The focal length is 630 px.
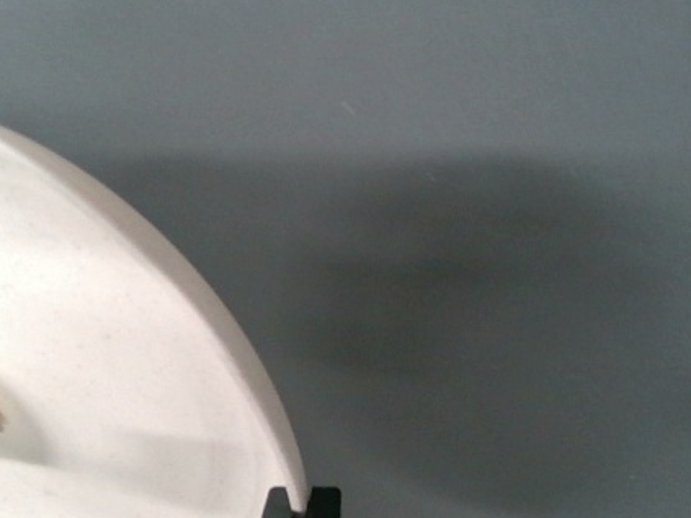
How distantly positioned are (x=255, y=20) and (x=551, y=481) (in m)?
0.288

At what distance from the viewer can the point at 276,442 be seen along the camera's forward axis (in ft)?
0.453

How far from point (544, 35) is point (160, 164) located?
0.725 ft

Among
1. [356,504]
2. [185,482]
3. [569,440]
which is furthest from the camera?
[356,504]

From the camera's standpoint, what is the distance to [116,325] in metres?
0.160

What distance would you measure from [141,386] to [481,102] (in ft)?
0.644

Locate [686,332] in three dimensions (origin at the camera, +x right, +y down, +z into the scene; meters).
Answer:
(0.155, 0.033, 0.286)

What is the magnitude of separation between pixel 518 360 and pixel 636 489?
0.305 feet

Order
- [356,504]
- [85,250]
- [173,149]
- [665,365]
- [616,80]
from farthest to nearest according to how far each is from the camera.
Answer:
[356,504], [173,149], [665,365], [616,80], [85,250]

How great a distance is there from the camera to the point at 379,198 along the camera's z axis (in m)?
0.325

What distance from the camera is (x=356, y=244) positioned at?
13.37 inches

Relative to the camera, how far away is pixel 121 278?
0.500 feet

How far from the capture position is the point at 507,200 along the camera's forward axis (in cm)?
29.8

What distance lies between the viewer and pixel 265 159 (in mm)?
344

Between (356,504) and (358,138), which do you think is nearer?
(358,138)

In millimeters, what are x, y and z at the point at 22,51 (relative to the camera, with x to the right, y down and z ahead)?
(-196, -125, 386)

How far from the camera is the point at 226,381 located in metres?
0.156

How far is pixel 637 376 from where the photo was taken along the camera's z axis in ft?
0.992

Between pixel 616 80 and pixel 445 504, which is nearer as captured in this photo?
pixel 616 80

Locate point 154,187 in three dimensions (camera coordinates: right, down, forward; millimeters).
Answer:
(-115, -43, 383)

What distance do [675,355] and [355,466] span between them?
0.663 ft

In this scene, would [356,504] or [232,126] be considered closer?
[232,126]

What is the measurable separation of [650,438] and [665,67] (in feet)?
0.577
